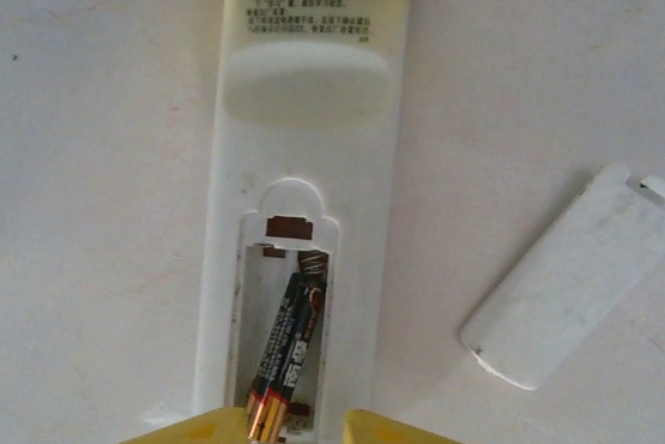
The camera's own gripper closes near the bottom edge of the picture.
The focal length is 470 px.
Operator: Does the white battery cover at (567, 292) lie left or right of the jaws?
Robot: right
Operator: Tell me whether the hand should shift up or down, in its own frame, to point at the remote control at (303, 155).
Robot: up
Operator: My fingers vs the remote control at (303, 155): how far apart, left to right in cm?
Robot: right by 0.2
